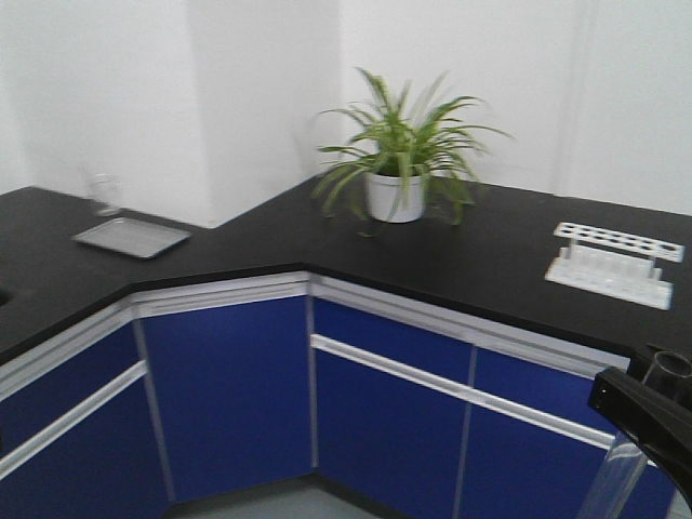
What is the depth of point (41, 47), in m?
1.389
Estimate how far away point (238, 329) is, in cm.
123.9
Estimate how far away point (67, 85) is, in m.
1.394
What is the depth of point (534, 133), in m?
1.557
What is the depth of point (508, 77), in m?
1.528
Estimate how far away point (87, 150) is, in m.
1.469
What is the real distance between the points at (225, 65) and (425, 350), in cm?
81.4
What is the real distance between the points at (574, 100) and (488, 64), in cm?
26.4
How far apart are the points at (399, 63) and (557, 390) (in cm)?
109.5
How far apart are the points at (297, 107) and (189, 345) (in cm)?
75.6
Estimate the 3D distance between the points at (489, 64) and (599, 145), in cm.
38.6
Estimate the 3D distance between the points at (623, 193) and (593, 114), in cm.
23.5
